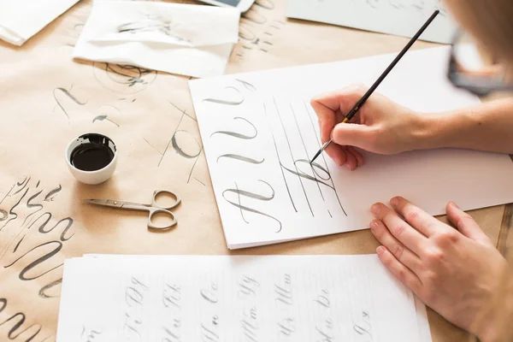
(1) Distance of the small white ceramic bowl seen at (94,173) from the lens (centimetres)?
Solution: I'd say 74.3 cm.
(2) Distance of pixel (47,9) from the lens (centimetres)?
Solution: I'd say 89.9 cm.
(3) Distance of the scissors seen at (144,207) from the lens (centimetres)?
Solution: I'd say 76.0 cm.
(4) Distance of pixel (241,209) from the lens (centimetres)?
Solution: I'd say 76.7 cm.
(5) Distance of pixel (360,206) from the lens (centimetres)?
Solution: I'd say 78.2 cm.
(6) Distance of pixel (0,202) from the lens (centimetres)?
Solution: I'd say 75.4 cm.
